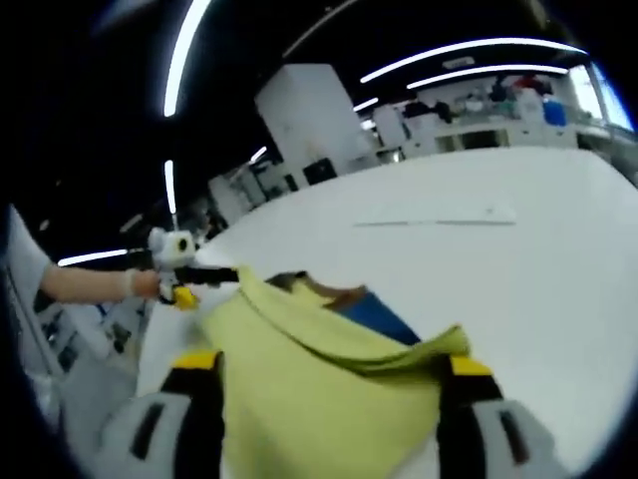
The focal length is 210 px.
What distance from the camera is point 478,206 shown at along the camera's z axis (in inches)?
10.64

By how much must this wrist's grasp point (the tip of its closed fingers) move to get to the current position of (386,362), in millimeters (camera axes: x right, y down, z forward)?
(29, 18, 1)

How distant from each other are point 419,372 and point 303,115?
307.2cm

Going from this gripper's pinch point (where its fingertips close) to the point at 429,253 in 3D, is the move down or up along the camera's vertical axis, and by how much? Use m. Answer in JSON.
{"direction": "up", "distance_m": 0.060}

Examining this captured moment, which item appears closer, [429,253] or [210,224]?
[429,253]

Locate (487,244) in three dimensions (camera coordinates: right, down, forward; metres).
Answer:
(0.188, -0.015, 0.193)

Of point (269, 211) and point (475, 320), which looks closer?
point (475, 320)

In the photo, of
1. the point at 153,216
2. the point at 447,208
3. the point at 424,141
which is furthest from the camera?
the point at 153,216

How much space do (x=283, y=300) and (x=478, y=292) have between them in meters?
0.23

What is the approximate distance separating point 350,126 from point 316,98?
68.6 centimetres

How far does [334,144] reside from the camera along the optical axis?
2569 millimetres

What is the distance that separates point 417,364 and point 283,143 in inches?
135.10

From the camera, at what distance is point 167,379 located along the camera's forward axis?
64mm

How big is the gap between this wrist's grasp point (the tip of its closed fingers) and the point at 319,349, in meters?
0.06

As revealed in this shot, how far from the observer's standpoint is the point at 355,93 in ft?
13.08

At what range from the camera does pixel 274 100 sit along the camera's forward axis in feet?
8.03

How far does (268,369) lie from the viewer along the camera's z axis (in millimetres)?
178

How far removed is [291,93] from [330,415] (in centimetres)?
325.2

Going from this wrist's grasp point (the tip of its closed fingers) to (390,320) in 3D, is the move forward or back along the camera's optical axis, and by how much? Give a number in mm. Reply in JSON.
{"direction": "forward", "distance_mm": 41}

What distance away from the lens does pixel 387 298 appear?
0.674 ft

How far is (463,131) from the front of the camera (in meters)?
1.60

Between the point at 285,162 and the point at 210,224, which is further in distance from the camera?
the point at 210,224

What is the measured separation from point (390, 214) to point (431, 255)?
179 millimetres

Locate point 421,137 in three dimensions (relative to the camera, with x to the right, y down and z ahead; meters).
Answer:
(0.959, -1.248, 1.747)

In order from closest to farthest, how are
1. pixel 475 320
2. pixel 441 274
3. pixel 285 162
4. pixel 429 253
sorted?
pixel 475 320
pixel 441 274
pixel 429 253
pixel 285 162

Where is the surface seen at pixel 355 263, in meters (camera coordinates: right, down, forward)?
(0.038, 0.009, 0.290)

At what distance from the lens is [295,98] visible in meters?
2.26
